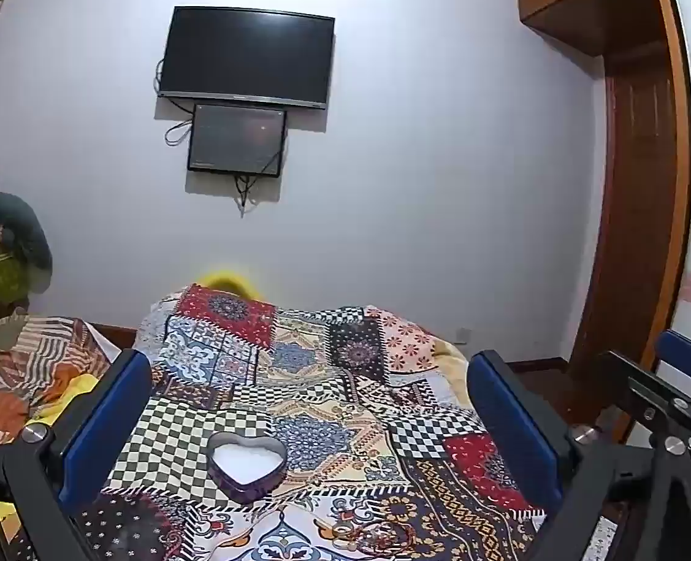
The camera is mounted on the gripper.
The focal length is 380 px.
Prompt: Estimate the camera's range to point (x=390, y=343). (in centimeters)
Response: Around 95.4 cm.

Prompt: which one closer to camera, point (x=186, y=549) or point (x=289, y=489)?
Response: Point (x=186, y=549).

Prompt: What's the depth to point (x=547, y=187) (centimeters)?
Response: Around 186.5 cm.

